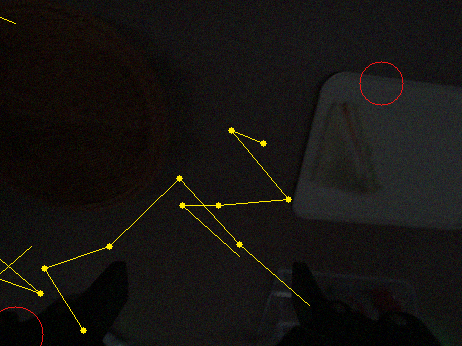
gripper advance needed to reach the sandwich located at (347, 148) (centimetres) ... 30.4
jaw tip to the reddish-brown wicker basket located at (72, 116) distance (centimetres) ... 38.1
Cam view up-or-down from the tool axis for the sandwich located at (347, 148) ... up
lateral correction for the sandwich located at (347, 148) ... right
